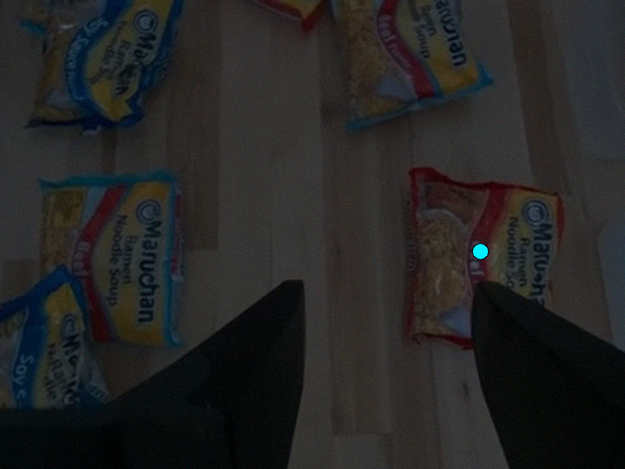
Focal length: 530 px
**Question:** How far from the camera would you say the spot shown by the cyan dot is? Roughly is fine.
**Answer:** The spot shown by the cyan dot sits about 0.40m away.

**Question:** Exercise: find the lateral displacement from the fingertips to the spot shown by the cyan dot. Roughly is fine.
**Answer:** Probably 0.10m right.

